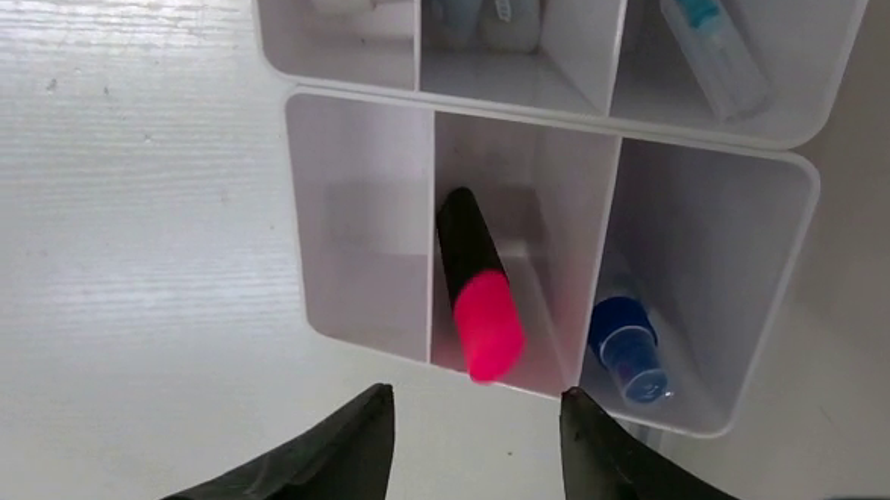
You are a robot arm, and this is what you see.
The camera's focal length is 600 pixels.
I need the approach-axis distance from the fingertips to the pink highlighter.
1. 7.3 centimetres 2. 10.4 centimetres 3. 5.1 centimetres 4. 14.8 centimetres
3.
